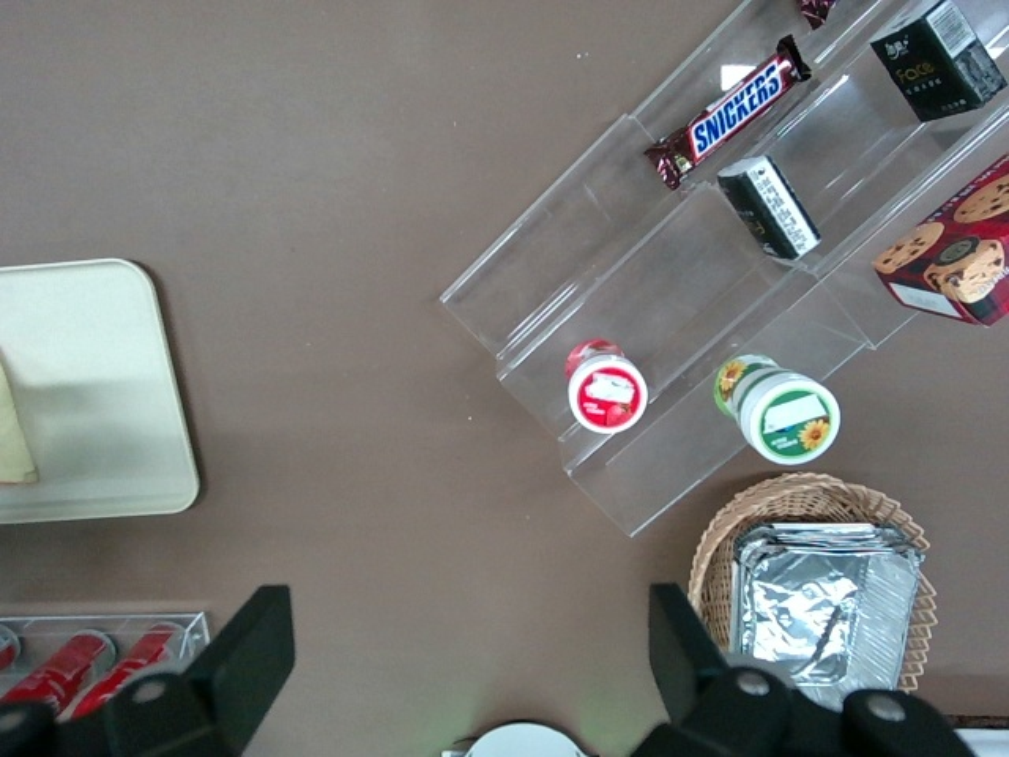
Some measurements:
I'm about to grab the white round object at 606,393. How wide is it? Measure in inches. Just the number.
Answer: 1.9
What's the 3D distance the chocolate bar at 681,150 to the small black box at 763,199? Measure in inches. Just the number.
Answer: 3.6
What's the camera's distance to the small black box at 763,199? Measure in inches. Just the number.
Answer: 16.5
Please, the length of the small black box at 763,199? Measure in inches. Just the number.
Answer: 3.1
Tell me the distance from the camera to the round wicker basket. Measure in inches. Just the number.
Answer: 24.3
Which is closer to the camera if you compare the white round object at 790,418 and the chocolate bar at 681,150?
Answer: white round object
